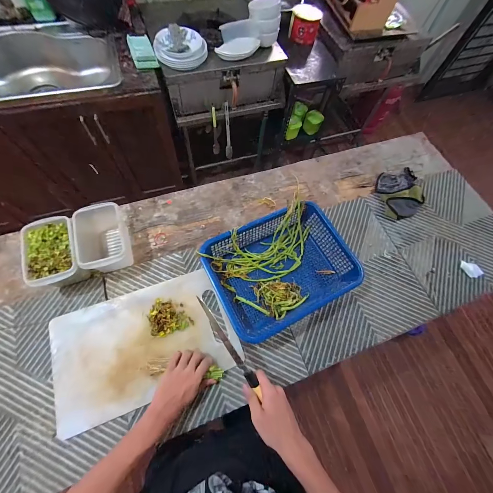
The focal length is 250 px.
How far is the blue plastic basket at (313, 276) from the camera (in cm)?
62.4
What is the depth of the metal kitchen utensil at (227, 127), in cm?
127.9
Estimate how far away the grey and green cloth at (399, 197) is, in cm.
75.9
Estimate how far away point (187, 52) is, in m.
1.051
